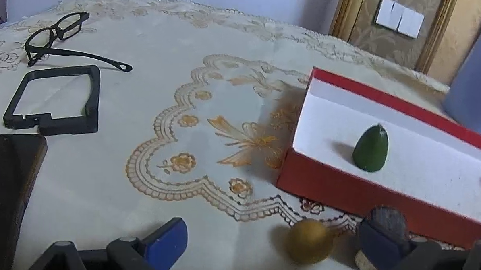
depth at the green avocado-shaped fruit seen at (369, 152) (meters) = 0.247
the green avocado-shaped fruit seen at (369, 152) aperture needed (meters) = 0.028
